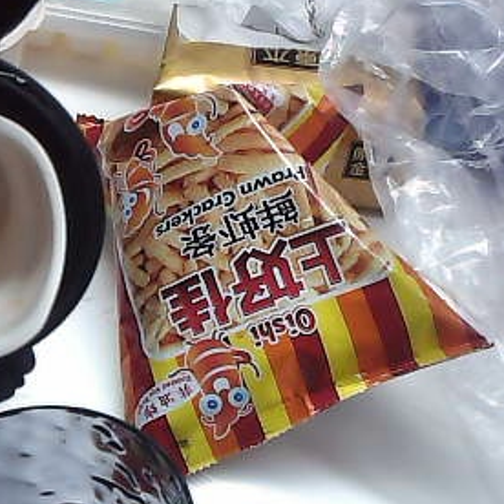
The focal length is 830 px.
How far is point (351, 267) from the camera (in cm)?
32.4
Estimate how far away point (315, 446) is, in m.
0.346
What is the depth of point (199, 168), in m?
0.341
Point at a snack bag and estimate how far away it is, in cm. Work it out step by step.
Location: (267, 307)
Edge pixels: (185, 98), (319, 410)
Size in pixels = sqrt((319 - 185)^2 + (410 - 98)^2) = 340 px
True size ≈ 14.5 cm
Distance from the camera = focal length * true size / size in pixels = 830 * 14.5 / 340 = 35.4 cm
